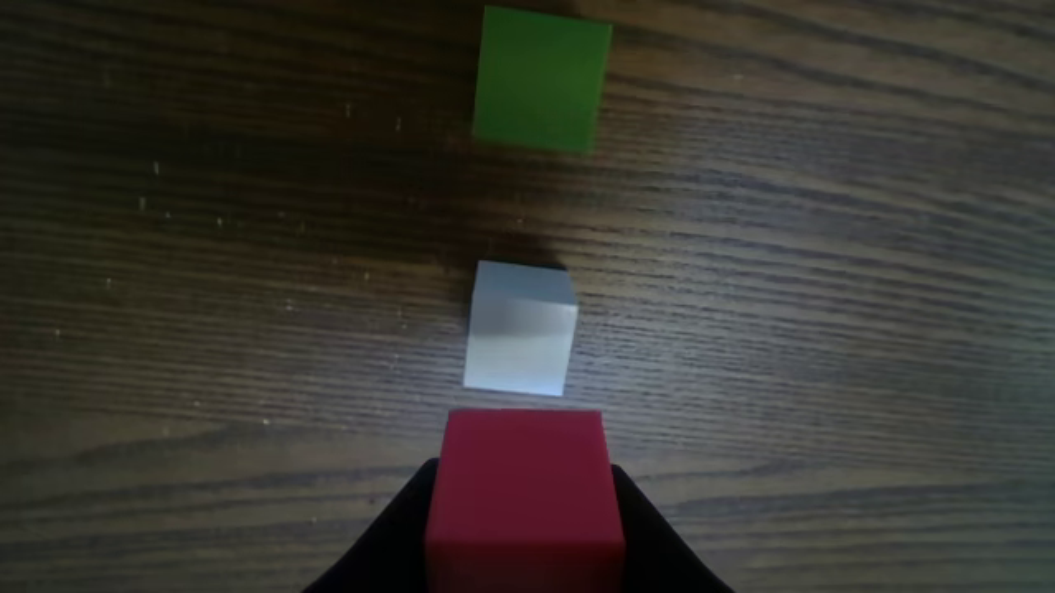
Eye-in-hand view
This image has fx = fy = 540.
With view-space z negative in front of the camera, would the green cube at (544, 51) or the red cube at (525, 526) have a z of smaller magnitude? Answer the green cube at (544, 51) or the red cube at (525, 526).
The red cube.
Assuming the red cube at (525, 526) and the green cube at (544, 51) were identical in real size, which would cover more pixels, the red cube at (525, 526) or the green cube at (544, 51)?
The red cube.
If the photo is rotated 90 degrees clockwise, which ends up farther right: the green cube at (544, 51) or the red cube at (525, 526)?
The green cube.
